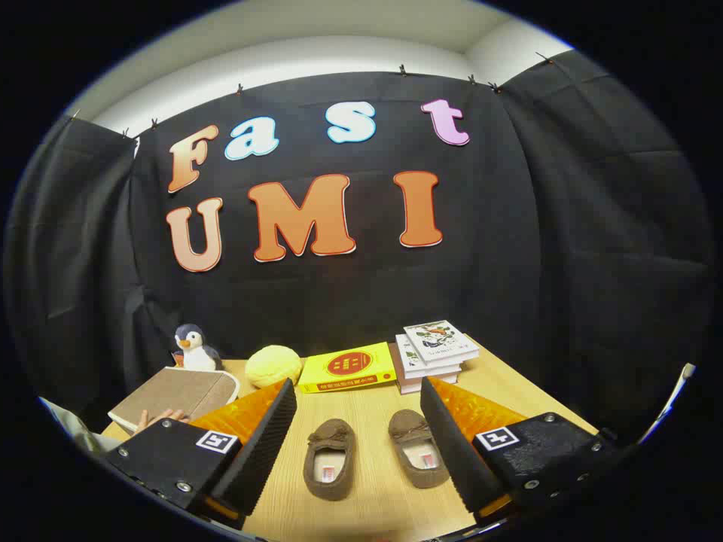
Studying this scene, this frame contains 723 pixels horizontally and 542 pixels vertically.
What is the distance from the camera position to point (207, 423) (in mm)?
75

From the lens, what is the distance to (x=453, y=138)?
786mm

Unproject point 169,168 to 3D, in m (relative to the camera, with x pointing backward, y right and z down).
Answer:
(-0.752, -0.844, -0.537)

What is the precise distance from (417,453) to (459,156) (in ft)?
3.38

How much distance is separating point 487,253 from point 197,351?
108.7cm

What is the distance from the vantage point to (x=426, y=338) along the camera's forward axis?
0.68 metres

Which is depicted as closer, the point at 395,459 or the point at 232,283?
the point at 395,459

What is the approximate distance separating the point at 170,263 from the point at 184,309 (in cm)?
23.4

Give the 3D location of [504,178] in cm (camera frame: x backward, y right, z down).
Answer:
(-80.4, 56.7, -42.8)

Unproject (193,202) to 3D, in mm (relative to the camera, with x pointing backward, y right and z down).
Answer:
(-784, -662, -319)

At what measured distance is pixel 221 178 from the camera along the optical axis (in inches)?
30.64

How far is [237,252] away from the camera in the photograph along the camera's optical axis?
2.682 ft

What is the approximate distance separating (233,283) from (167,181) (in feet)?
2.08

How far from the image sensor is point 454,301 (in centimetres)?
87.7

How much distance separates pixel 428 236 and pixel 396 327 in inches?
15.46

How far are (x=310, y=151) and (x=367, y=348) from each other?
78.7 centimetres

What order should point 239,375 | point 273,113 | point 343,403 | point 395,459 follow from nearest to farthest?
point 395,459 < point 343,403 < point 239,375 < point 273,113

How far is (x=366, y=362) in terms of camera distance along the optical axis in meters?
0.62

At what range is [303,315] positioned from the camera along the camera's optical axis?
85.6 centimetres

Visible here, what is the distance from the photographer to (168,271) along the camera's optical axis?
81.3 centimetres

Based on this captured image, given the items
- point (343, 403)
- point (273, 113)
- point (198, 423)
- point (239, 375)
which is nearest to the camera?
point (198, 423)

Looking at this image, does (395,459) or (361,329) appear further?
(361,329)

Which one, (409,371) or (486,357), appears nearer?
(409,371)
